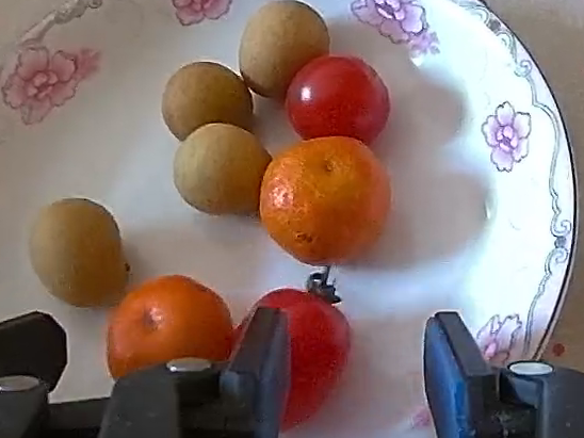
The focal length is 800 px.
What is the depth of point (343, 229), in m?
0.198
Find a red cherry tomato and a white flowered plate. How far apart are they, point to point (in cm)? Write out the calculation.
Red cherry tomato: at (335, 94), depth ≈ 21.7 cm
White flowered plate: at (63, 118), depth ≈ 24.4 cm
Gap in the image plane ≈ 8.8 cm
Depth gap = 24.4 − 21.7 = 2.7 cm
Total distance = √(gap in the image plane² + depth gap²) = √(8.8² + 2.7²) = 9.2 cm
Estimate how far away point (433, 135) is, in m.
0.226
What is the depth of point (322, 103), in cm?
21.8
